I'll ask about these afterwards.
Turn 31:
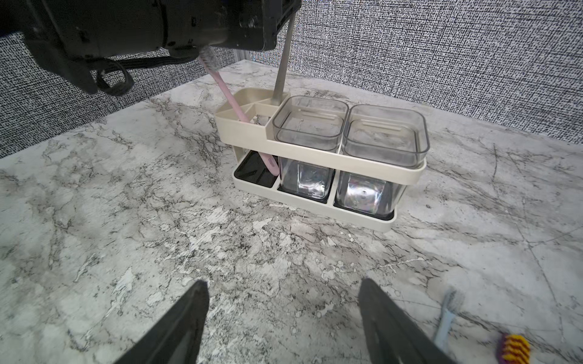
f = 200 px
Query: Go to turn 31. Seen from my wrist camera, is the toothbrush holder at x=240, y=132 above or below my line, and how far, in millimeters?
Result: 27 up
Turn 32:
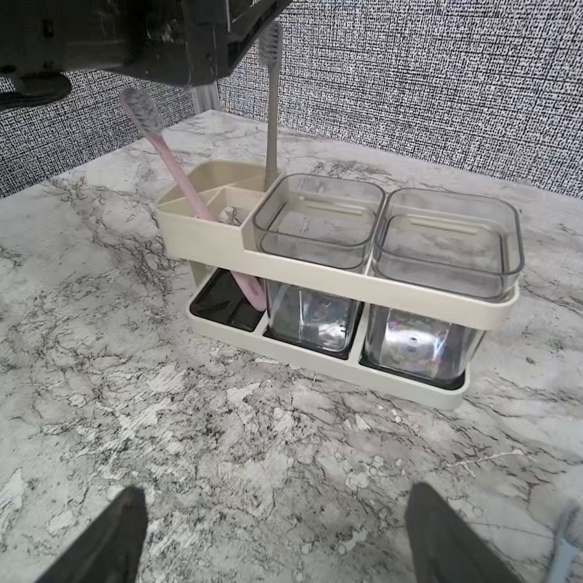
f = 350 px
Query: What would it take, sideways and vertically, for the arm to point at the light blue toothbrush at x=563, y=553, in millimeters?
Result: 152 to the right; 105 down
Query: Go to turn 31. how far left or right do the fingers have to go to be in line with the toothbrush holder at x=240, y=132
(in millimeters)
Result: 51 to the left
